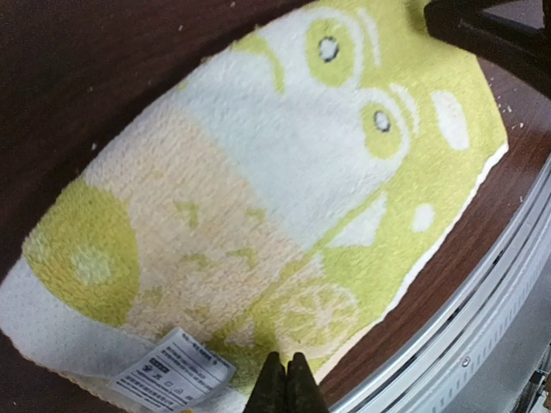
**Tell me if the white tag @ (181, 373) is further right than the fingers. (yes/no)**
no

